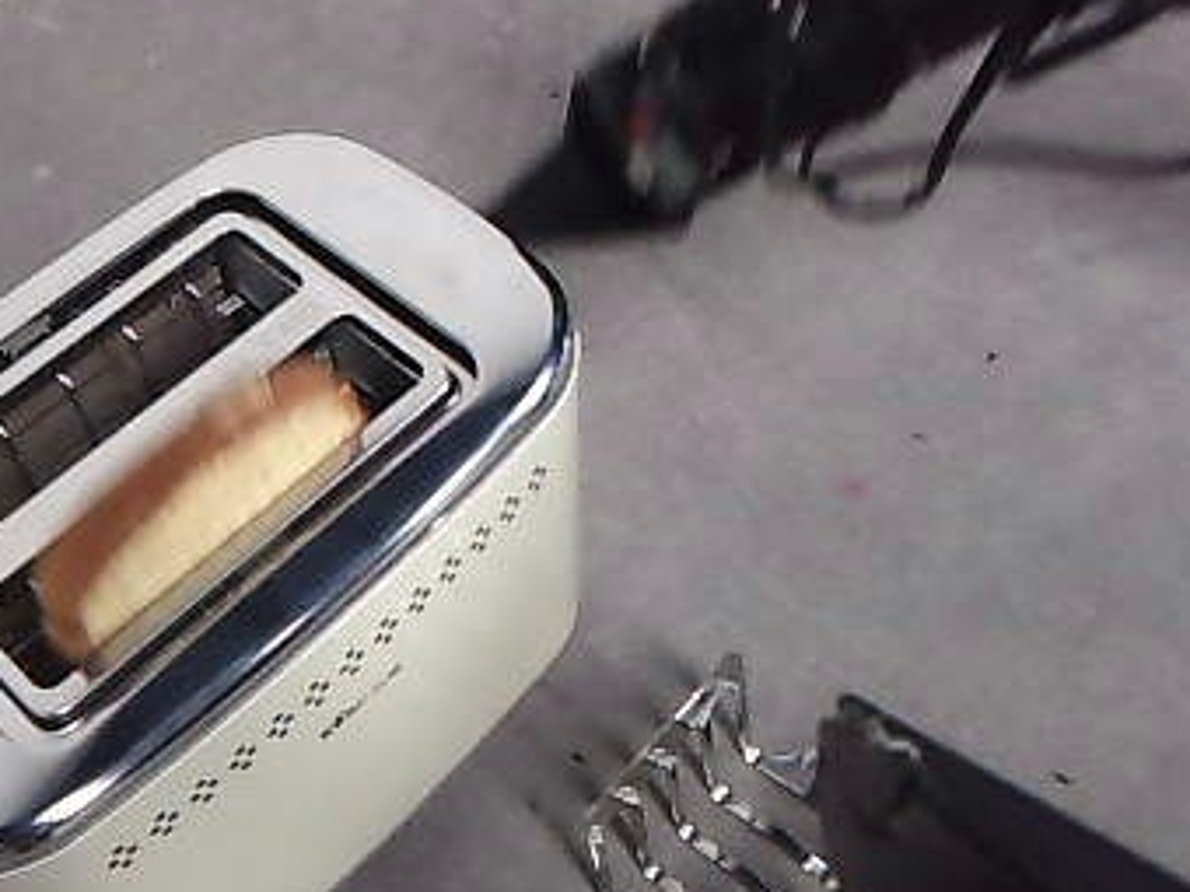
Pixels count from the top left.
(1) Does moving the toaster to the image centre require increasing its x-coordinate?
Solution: Yes
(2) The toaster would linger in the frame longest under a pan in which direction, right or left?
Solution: Left
